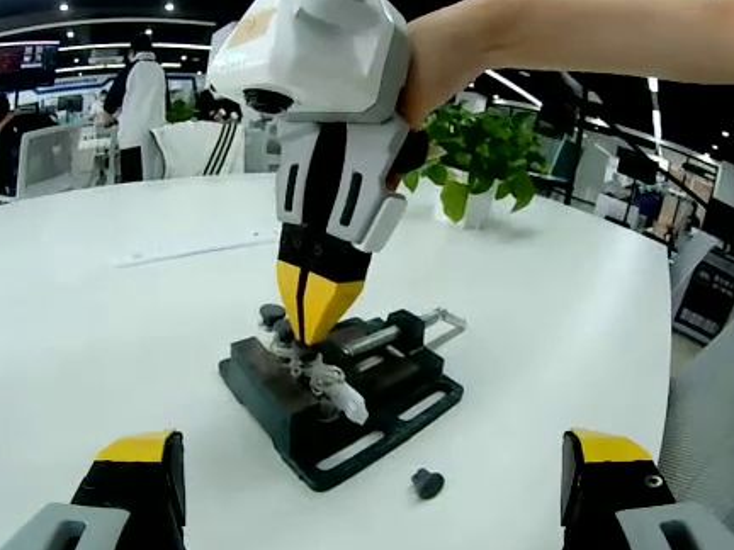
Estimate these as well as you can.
quick q: pixel (515, 85) under 360 centimeters from the cam?
A) Yes B) No
B
What is the distance between the camera and pixel (250, 369)?
A) 14.7 centimeters B) 31.2 centimeters C) 21.4 centimeters
C
Pixel (530, 491) — depth?
A) 11.7 centimeters B) 18.7 centimeters
B
Range to pixel (631, 223)?
A) 407.7 centimeters B) 678.8 centimeters
A
